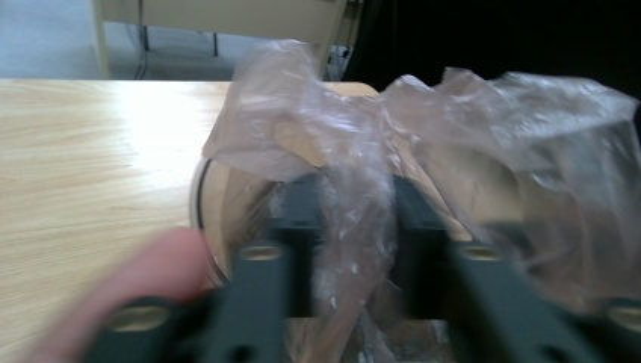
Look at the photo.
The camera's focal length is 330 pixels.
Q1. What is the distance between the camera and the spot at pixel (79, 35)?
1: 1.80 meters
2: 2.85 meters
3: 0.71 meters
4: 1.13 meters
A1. 1: 1.80 meters

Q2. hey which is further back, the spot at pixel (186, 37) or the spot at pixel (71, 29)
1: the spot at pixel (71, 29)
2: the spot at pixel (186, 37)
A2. 2: the spot at pixel (186, 37)

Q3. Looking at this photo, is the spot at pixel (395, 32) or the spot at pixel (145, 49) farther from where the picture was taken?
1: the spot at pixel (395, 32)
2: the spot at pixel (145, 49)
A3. 2: the spot at pixel (145, 49)

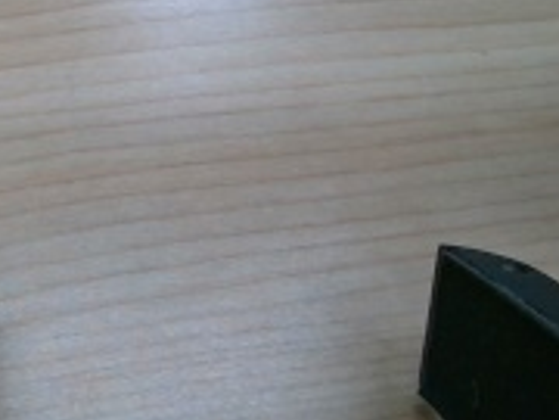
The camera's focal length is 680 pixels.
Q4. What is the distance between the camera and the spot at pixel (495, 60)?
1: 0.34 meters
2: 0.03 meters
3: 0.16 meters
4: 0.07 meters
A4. 3: 0.16 meters

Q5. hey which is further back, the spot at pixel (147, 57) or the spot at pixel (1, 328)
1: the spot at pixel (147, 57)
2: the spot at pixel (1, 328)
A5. 1: the spot at pixel (147, 57)

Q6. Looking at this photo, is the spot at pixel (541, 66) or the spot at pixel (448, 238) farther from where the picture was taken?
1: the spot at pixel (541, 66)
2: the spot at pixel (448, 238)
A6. 1: the spot at pixel (541, 66)

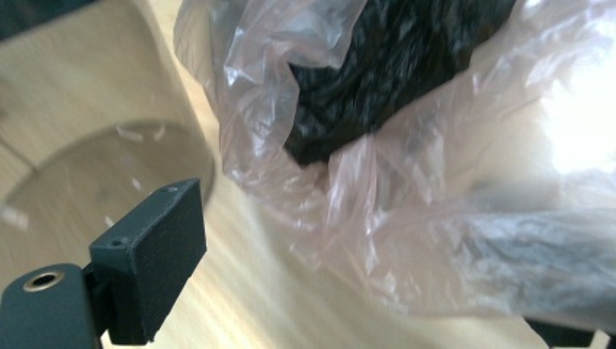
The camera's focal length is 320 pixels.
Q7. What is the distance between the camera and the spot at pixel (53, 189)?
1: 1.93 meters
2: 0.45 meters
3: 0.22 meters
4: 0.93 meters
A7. 3: 0.22 meters

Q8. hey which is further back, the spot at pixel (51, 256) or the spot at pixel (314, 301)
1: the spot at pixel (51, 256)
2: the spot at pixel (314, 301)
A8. 1: the spot at pixel (51, 256)

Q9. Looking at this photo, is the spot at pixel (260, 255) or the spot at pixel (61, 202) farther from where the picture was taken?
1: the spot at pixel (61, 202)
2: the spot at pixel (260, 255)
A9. 1: the spot at pixel (61, 202)

